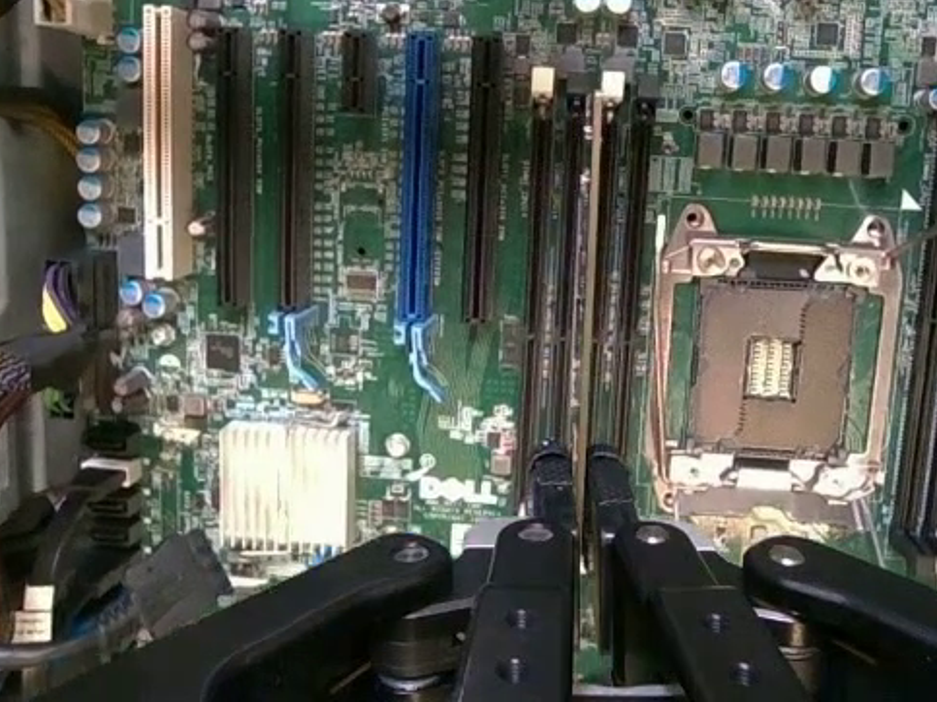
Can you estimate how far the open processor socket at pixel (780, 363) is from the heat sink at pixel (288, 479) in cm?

16.6 cm

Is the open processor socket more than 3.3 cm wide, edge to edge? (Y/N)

Y

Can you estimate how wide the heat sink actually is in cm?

4.5 cm

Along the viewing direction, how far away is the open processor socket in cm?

24.6 cm

